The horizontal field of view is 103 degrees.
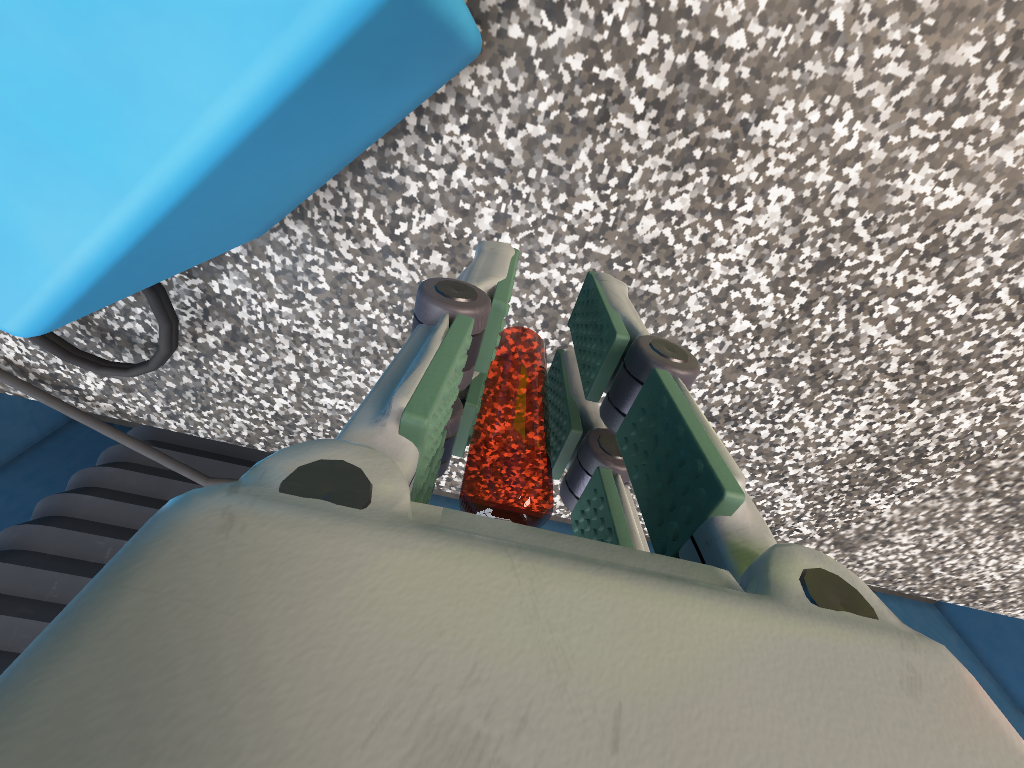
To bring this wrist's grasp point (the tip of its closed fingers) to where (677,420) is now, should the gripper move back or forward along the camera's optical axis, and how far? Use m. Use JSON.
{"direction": "back", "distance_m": 0.057}

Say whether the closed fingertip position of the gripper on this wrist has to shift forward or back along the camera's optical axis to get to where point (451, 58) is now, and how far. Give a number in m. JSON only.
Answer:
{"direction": "forward", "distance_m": 0.051}

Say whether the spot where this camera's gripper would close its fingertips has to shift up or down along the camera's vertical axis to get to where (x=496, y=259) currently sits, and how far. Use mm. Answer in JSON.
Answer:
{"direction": "up", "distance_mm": 24}

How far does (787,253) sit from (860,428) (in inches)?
7.35

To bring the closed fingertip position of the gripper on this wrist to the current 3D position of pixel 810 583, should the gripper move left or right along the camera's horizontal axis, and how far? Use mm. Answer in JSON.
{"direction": "right", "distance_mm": 27}

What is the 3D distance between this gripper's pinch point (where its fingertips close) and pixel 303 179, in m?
0.161

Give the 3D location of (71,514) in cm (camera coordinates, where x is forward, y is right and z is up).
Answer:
(44.2, -48.1, -14.2)

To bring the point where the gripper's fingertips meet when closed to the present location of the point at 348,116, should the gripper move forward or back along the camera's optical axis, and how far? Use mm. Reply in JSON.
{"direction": "forward", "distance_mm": 27}

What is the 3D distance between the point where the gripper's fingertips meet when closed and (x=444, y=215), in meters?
0.178

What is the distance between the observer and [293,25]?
3.66 inches

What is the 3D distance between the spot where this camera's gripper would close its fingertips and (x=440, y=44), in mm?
123

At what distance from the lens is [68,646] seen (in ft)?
0.078

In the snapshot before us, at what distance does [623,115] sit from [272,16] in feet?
0.642

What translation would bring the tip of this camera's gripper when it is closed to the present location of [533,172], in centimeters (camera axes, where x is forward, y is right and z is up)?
(12.1, 0.7, 12.0)

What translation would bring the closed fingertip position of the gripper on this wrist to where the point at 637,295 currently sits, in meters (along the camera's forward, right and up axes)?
(0.162, 0.084, 0.053)

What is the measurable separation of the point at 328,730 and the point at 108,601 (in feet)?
0.054

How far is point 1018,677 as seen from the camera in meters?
1.540

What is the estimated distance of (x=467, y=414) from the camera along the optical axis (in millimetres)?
108

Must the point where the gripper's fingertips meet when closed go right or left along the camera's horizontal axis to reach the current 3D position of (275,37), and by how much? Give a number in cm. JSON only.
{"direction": "left", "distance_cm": 6.1}

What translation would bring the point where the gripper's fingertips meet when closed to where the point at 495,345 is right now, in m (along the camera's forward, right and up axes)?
(-0.032, -0.010, -0.001)
